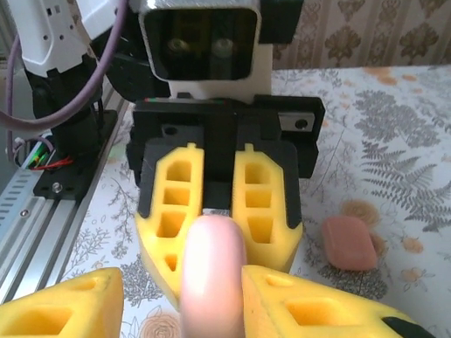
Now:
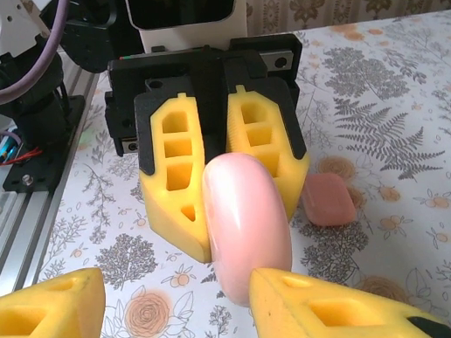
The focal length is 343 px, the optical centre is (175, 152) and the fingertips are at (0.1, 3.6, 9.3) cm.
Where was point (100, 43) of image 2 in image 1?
[141, 77]
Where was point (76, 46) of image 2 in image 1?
[119, 78]
